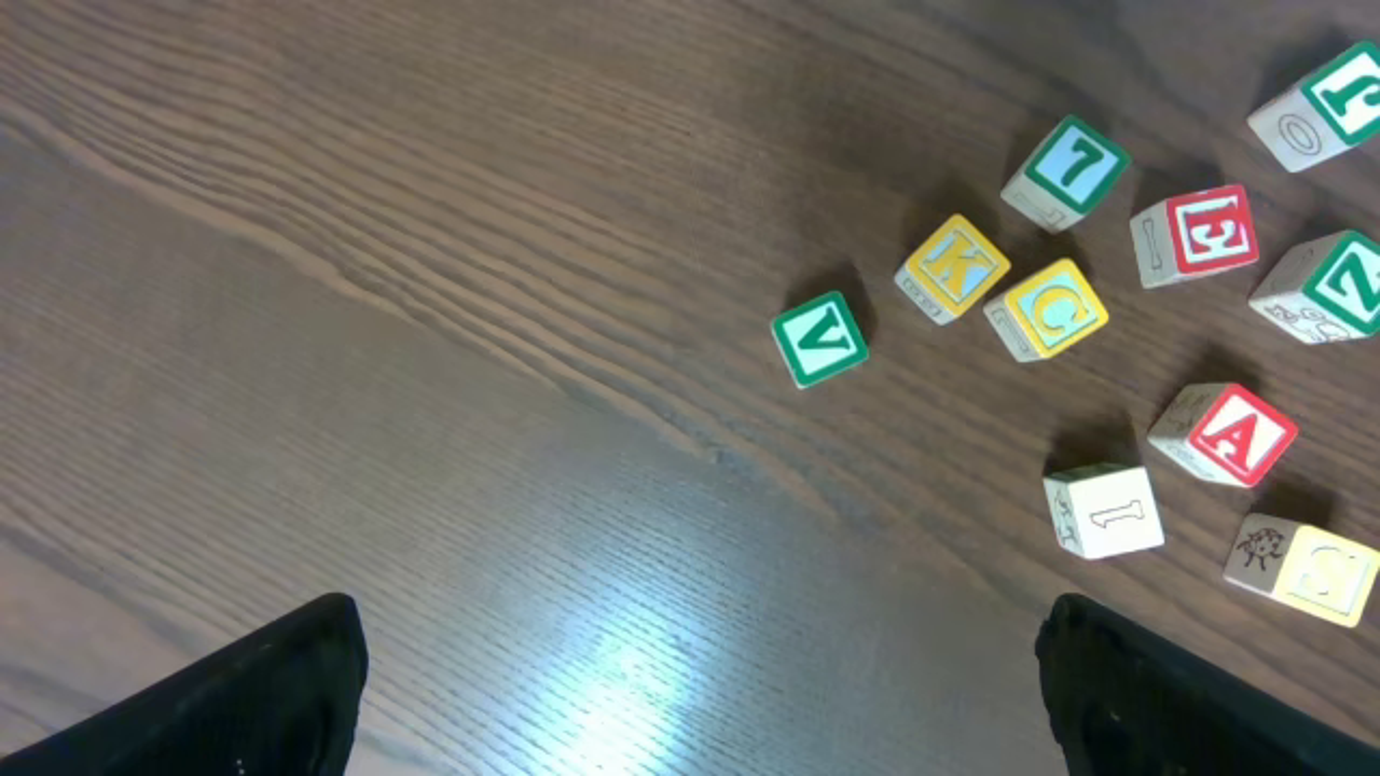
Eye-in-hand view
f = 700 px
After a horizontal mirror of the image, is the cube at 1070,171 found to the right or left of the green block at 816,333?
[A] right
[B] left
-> B
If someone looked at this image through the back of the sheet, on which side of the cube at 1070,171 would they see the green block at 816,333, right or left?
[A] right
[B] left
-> A
